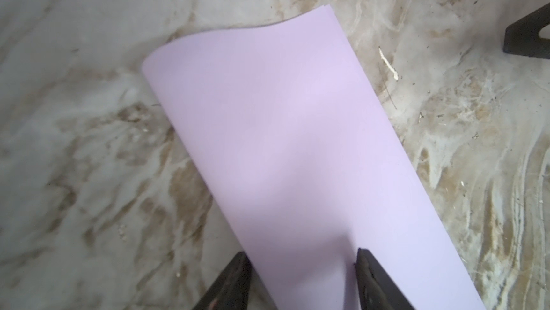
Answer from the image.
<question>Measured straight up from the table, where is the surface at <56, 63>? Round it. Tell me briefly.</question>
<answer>Its height is 0 cm.</answer>
